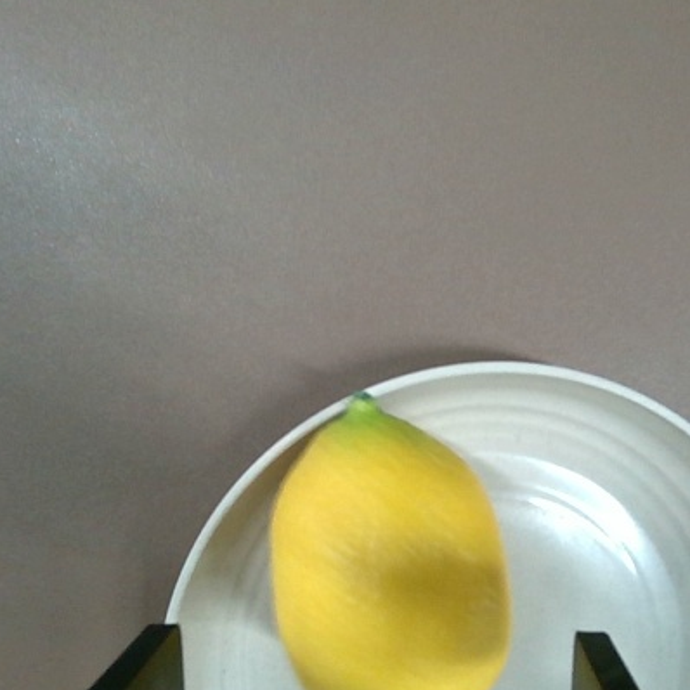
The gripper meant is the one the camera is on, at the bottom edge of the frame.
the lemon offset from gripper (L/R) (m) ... 0.003 to the right
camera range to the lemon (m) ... 0.156
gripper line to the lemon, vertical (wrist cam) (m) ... 0.024 up
